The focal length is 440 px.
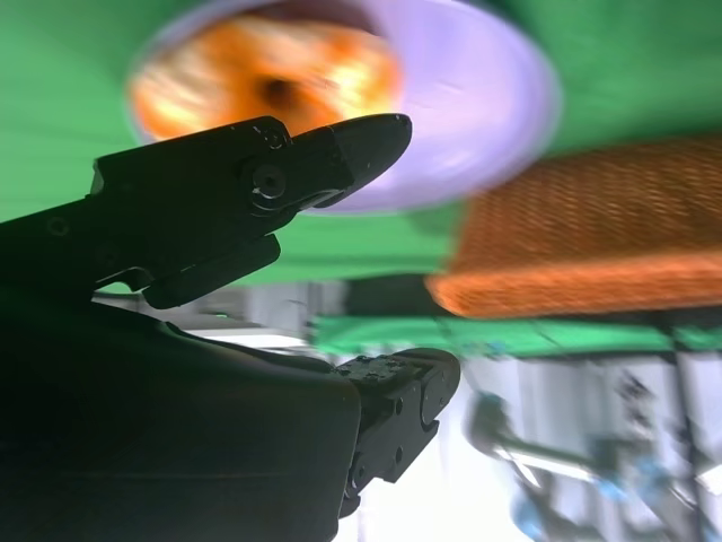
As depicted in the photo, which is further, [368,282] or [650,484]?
[650,484]

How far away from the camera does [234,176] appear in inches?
3.10

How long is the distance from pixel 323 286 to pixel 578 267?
0.703 metres

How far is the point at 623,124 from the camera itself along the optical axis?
0.827 feet

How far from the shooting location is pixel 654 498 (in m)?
1.379

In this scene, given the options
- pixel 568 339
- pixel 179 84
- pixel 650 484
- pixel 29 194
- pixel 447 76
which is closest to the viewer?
pixel 179 84

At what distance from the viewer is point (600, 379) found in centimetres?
145.4

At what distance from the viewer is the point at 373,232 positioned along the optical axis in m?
0.427

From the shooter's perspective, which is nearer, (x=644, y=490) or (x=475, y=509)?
(x=644, y=490)

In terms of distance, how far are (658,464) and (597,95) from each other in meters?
1.412

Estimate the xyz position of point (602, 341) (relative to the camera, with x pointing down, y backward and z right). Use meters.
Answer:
(0.146, -0.891, 0.483)

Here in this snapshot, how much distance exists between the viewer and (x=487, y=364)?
185.4 cm

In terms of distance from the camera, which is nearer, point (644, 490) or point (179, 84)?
point (179, 84)

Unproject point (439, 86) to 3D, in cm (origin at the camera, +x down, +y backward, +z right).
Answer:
(-8.8, -20.8, 3.5)

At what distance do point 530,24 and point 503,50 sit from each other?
0.044 feet

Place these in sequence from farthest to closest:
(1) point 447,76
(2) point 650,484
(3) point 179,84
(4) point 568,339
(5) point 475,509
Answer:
1. (5) point 475,509
2. (2) point 650,484
3. (4) point 568,339
4. (1) point 447,76
5. (3) point 179,84

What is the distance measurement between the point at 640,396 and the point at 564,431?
495mm

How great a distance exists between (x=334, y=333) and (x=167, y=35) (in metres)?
0.744

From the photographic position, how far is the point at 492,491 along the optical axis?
5.821 ft

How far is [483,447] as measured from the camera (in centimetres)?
137.6

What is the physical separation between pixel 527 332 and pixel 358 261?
1.518ft

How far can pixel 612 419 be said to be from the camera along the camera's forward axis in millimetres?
1389

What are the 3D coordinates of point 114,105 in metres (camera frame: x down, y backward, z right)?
(-0.082, -0.217, -0.126)
